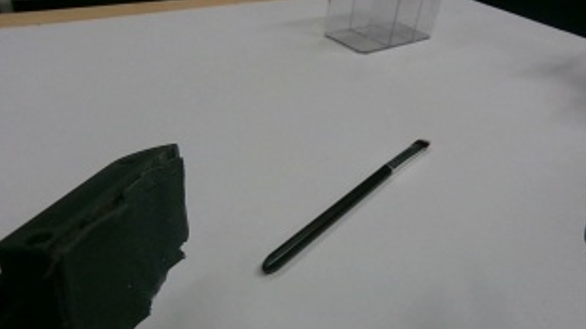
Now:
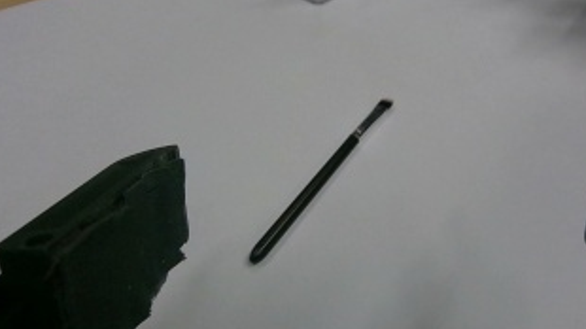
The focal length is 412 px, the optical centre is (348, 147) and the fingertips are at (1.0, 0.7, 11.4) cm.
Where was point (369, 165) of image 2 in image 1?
[400, 195]
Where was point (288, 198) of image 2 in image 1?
[310, 215]
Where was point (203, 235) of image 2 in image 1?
[215, 239]
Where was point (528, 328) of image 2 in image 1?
out of view
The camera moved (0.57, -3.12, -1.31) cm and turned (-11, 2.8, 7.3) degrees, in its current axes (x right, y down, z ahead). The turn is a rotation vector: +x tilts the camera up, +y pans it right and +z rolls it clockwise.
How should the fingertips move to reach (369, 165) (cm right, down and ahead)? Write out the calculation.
Match in image 1: (400, 195)
Lens distortion: small
With the camera's turn undone = (400, 195) rotated by (11, -2.8, -7.3) degrees = (380, 110)
Shift in y = 110 - 165 = -55 px
Pixels from centre = 110 - 147 = -37 px
Depth = (focal length · move down - pixels from centre · move ahead) / shift = (412 · (-3.12) - (-37) · (-1.31)) / (-55) = (-1285.44 - 48.47) / (-55) = -1333.91 / (-55) = 24.3 cm
Right of the camera = (x - centre x) · depth / focal length = (369 - 348) · 24.3 / 412 = 1.2 cm
Down from the camera = (y - centre y) · depth / focal length = (165 - 147) · 24.3 / 412 = 1.1 cm
From the fingertips = (right, down, depth) - fingertips = (1.2, 1.1, 24.3) - (1.0, 0.7, 11.4) = (0.2, 0.4, 12.9) cm
Is that point where the fingertips would close? no
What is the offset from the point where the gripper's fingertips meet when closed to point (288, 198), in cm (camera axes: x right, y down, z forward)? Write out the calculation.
Match in image 1: (310, 215)
Lens distortion: small
With the camera's turn undone = (310, 215) rotated by (11, -2.8, -7.3) degrees = (294, 141)
Shift in y = 141 - 198 = -57 px
Pixels from centre = 141 - 147 = -6 px
Depth = (focal length · move down - pixels from centre · move ahead) / shift = (412 · (-3.12) - (-6) · (-1.31)) / (-57) = (-1285.44 - 7.86) / (-57) = -1293.3 / (-57) = 22.7 cm
Right of the camera = (x - centre x) · depth / focal length = (288 - 348) · 22.7 / 412 = -3.3 cm
Down from the camera = (y - centre y) · depth / focal length = (198 - 147) · 22.7 / 412 = 2.8 cm
From the fingertips = (right, down, depth) - fingertips = (-3.3, 2.8, 22.7) - (1.0, 0.7, 11.4) = (-4.3, 2.1, 11.3) cm
Is that point where the fingertips would close? no
